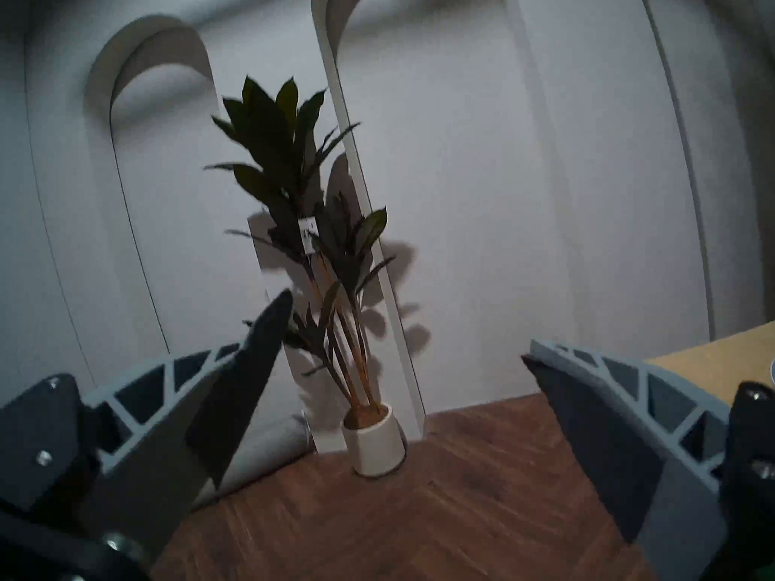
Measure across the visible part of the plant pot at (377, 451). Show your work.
Actual span ≈ 21.6 cm
Edges: (348, 450), (400, 433)
Span in pixels = √((400 − 348)² + (450 − 433)²) = 55 px
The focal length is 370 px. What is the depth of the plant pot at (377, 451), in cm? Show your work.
Distance = focal length × actual span / span in pixels = 370 × 21.6 / 55 = 145.3 cm
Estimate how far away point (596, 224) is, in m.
1.374
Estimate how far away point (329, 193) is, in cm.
147.1
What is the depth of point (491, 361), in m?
1.674
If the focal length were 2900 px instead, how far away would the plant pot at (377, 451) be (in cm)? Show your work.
Distance = focal length × actual span / span in pixels = 2900 × 21.6 / 55 = 1138.9 cm
